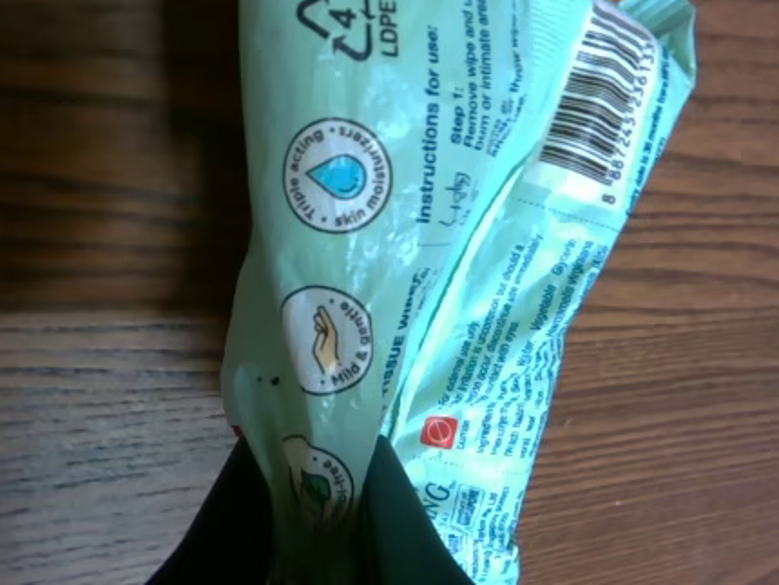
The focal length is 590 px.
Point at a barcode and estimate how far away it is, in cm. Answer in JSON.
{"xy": [589, 140], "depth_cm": 9.2}
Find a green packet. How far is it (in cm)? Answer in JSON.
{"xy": [464, 93], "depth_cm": 7.5}
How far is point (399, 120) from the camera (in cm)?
7.2
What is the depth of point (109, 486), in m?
0.120
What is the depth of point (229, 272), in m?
0.114
